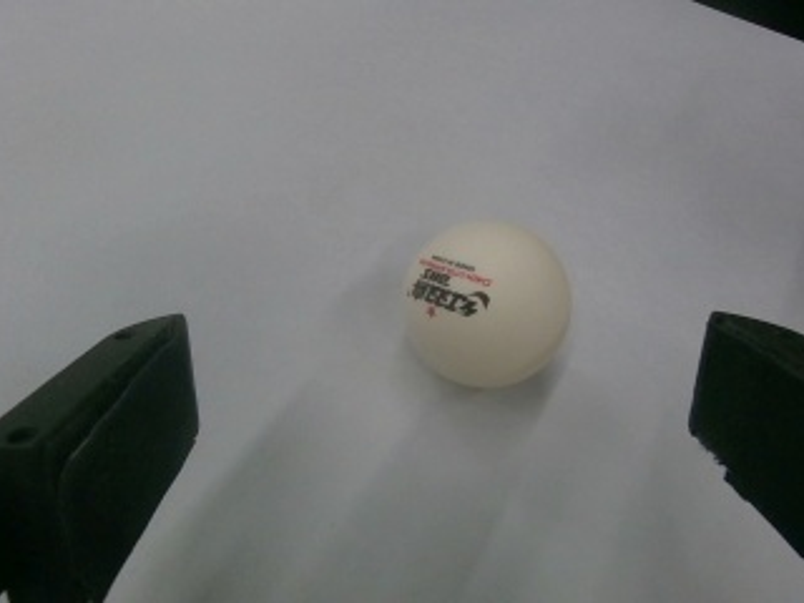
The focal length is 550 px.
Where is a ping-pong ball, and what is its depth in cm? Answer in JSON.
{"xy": [488, 292], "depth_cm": 11.4}
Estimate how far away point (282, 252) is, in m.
0.16
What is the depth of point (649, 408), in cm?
14.5
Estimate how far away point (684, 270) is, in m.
0.18
